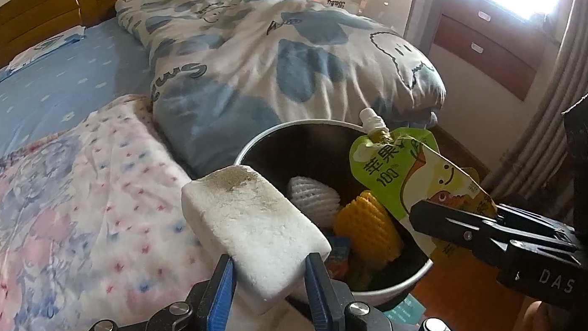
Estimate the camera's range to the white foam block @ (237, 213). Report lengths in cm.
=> 12.9 cm
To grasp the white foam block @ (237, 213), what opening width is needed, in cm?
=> 5.0 cm
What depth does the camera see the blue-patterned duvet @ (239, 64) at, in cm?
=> 35.3 cm
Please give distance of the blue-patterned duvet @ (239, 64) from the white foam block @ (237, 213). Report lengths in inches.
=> 12.0 in
